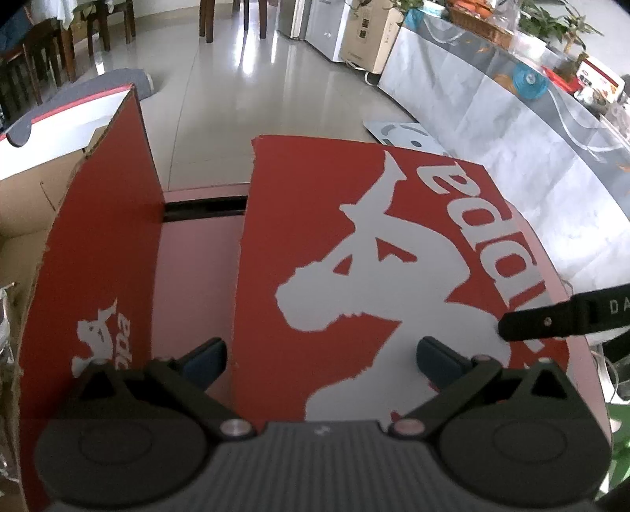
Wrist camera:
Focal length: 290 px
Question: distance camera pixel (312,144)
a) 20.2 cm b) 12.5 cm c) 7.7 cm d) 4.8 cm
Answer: a

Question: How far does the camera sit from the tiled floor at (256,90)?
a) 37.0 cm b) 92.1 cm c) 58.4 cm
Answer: b

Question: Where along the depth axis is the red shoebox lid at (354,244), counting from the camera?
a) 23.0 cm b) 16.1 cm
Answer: b

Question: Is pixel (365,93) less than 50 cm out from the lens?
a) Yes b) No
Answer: b

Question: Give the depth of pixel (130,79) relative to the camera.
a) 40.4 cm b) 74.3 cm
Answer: b

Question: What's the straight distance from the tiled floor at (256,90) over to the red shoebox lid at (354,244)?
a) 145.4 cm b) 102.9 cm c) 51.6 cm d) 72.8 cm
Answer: b

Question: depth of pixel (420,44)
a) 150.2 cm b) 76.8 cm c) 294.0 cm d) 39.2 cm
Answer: b

